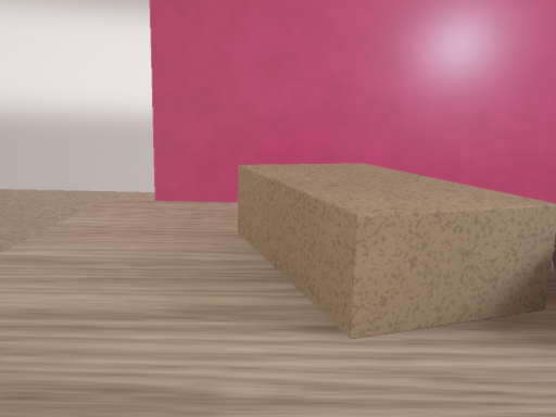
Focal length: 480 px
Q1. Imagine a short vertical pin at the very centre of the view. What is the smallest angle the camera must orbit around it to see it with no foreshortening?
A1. Approx. 11°

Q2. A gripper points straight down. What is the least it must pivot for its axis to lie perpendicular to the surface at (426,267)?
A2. Approx. 90°

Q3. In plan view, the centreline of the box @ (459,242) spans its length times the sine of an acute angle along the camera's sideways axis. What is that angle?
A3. Approx. 20°

